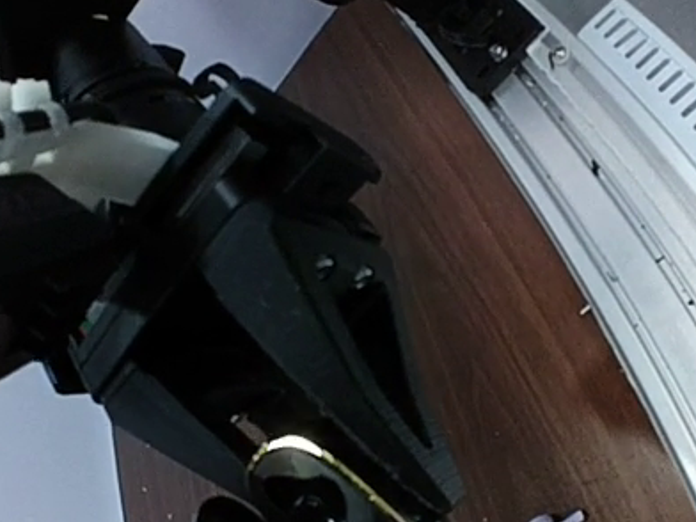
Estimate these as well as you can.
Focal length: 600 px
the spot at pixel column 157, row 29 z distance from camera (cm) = 59.5
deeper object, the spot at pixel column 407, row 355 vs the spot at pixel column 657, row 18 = spot at pixel column 657, row 18
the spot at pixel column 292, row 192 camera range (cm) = 14.7
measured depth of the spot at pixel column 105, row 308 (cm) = 14.2
